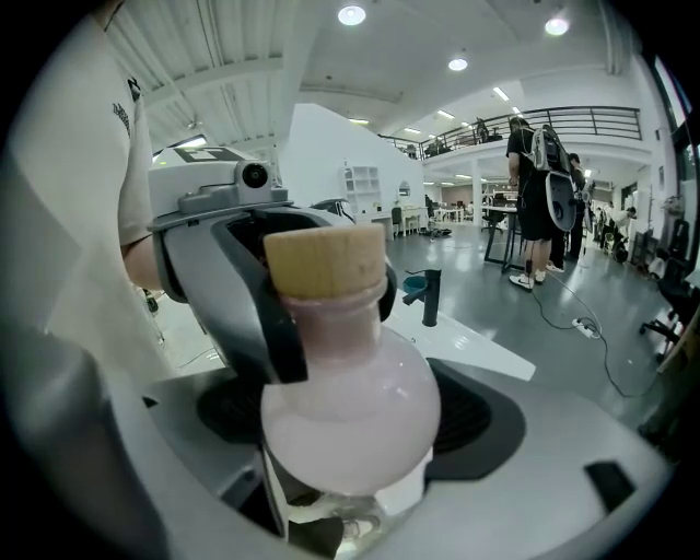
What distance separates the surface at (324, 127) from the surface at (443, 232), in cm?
approximately 399 cm
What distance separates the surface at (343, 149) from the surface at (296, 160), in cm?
approximately 136 cm
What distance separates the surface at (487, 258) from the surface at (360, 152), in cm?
approximately 378 cm
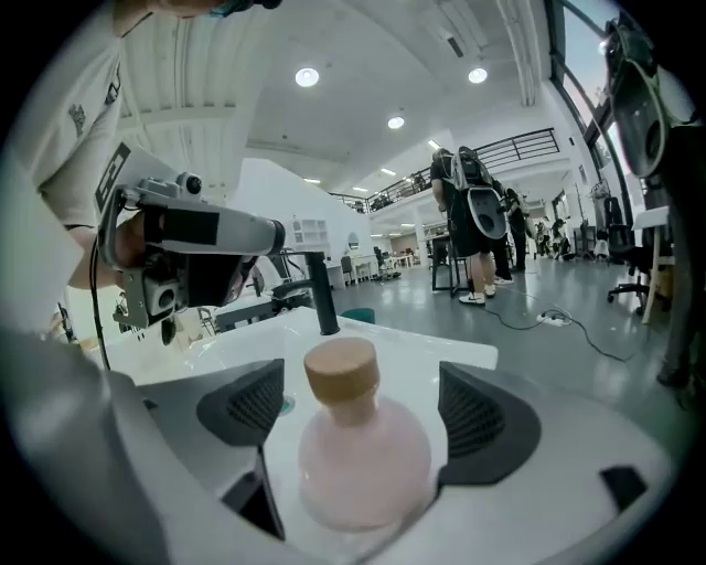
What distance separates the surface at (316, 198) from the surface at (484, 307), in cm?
approximately 471 cm
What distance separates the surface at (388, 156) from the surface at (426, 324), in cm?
approximately 781 cm
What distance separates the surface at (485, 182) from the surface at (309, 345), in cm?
approximately 179 cm
